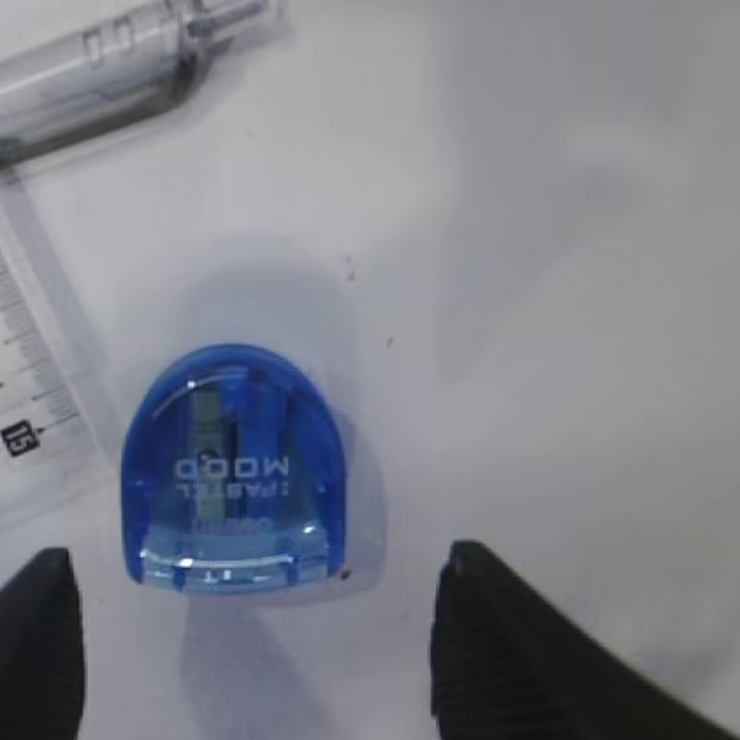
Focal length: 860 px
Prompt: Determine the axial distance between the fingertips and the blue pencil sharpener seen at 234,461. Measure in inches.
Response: Approx. 0.7 in.

